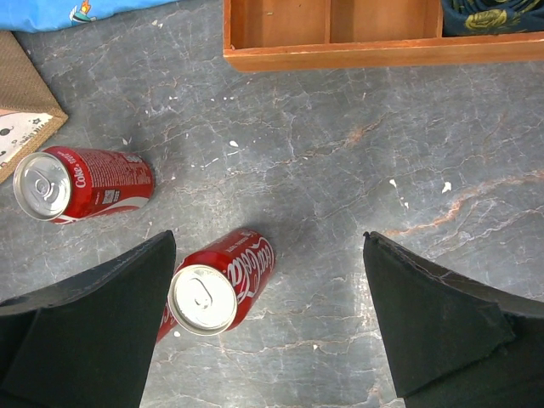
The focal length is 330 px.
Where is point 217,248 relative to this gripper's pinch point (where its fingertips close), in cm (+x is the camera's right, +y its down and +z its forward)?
(-4.1, 1.7, 11.0)

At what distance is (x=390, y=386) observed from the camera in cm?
33.4

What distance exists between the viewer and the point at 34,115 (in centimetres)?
34.4

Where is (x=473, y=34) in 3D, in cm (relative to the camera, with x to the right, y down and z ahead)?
(14.7, -12.5, 24.0)

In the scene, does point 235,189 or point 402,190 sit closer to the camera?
point 402,190

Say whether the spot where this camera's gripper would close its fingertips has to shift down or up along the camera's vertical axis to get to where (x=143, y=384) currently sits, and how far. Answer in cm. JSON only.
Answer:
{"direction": "down", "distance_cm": 4.6}

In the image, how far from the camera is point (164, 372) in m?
0.389

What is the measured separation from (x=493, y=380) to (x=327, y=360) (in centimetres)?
31.0

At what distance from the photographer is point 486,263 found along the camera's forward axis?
303mm

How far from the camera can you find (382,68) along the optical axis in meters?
0.302

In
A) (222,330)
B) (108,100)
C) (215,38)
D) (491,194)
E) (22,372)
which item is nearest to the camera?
(22,372)

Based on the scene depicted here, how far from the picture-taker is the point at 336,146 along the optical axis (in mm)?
319

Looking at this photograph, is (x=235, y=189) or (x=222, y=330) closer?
(x=222, y=330)

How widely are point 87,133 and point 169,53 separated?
0.133 meters

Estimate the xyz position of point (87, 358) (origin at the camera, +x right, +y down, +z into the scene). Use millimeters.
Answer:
(-46, 38, 82)

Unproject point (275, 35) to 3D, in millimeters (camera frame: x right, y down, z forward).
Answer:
(4, -162, 314)

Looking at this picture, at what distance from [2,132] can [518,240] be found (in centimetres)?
51.0

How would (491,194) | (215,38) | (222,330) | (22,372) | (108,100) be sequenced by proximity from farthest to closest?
(108,100), (215,38), (491,194), (222,330), (22,372)

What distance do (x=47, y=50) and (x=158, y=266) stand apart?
0.379m

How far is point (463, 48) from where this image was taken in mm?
250

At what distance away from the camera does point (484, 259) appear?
0.303 meters

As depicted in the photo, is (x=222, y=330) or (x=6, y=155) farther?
(x=6, y=155)

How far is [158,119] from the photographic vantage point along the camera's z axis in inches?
13.95

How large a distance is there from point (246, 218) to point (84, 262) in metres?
0.212

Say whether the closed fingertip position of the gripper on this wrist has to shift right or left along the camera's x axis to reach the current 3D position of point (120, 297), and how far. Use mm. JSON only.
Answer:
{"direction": "left", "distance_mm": 43}

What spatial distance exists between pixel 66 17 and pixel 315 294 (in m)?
0.394

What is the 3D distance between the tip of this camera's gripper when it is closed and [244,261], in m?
0.116
